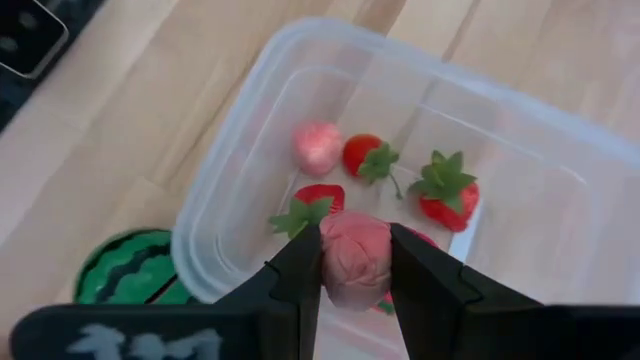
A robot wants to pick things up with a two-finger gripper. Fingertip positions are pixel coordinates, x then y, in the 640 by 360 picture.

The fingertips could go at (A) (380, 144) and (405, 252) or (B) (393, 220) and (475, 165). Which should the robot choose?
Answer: B

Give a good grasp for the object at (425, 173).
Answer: [[395, 217], [477, 173]]

